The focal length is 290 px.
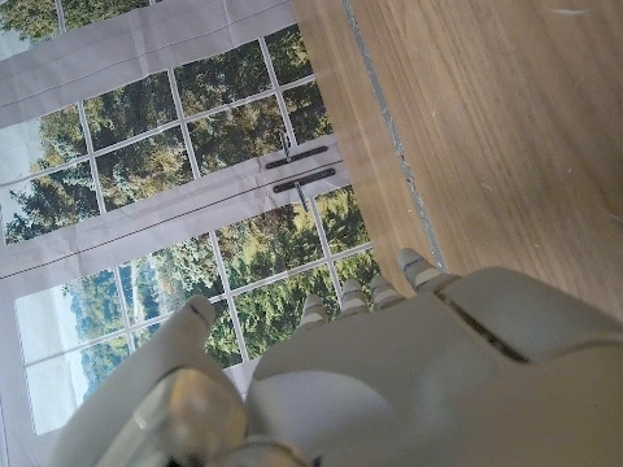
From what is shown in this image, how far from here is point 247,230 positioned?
542 mm

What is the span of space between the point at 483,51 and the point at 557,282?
4.63 inches

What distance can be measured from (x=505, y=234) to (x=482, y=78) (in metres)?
0.085

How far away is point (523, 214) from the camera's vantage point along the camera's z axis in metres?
0.166

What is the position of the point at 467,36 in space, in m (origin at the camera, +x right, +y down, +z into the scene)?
(0.086, -0.100, 0.168)

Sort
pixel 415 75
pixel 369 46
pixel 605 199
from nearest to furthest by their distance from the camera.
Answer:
pixel 605 199, pixel 415 75, pixel 369 46

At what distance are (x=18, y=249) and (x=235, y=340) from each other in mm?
459

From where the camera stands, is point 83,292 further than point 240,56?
No

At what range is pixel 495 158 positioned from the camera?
17.5cm

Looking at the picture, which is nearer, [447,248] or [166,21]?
[447,248]

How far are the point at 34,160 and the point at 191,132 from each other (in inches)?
12.97

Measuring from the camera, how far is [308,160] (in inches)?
22.26

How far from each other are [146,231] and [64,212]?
174 mm

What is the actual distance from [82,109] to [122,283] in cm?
34.7

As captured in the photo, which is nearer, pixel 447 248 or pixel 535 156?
pixel 535 156

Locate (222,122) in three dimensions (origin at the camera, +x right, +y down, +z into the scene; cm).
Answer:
(-17.9, -20.3, 57.1)

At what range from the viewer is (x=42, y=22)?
1.977 feet

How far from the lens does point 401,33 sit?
232 mm

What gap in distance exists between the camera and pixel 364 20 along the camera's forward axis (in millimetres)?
289

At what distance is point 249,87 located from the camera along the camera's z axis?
58.6 centimetres

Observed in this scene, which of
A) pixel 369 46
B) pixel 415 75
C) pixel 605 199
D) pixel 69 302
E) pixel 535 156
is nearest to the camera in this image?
pixel 605 199

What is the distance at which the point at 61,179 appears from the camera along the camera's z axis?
556mm

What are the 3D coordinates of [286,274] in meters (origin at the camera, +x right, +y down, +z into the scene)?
(-0.049, 0.071, 0.535)
